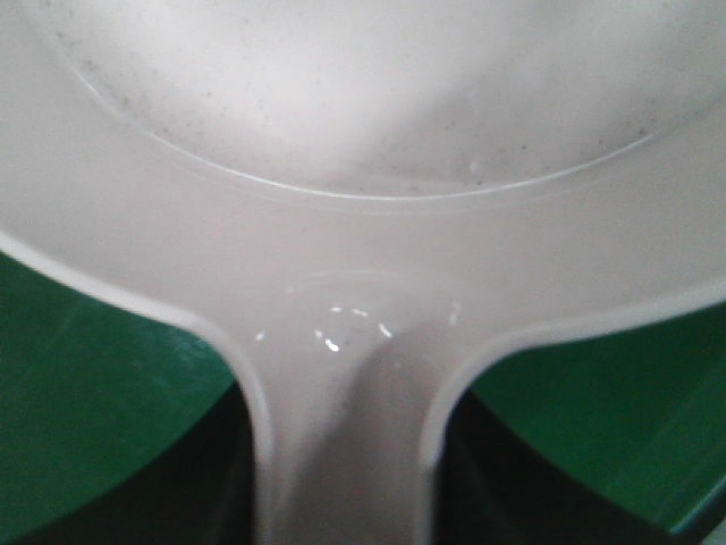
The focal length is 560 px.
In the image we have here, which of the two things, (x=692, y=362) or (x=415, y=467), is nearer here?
(x=415, y=467)

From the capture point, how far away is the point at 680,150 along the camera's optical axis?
118mm

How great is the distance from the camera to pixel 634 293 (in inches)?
4.01

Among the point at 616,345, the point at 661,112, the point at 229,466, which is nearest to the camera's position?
the point at 229,466

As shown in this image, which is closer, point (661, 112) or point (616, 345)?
point (661, 112)

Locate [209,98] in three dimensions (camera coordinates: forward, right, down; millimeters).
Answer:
(143, -35, -38)

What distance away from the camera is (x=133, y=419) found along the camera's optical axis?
0.214 meters

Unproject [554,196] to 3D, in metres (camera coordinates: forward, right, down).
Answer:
(0.130, 0.048, -0.012)

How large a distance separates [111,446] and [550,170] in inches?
7.42

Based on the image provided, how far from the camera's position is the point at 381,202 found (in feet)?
0.469

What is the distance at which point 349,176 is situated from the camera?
14.4cm

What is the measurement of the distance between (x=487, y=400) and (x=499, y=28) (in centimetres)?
11.6

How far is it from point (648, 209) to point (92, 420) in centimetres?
20.3

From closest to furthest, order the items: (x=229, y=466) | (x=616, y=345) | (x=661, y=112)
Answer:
(x=229, y=466) → (x=661, y=112) → (x=616, y=345)

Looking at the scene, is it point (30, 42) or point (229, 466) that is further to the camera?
point (30, 42)

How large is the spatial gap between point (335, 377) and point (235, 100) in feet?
0.270

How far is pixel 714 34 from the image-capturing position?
11.9cm

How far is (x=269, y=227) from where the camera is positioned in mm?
134

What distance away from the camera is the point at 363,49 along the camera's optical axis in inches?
5.44

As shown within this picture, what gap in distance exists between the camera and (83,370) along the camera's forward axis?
0.211m

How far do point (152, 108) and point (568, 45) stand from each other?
4.06 inches

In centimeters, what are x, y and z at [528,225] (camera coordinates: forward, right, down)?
(12.3, 4.0, -0.5)
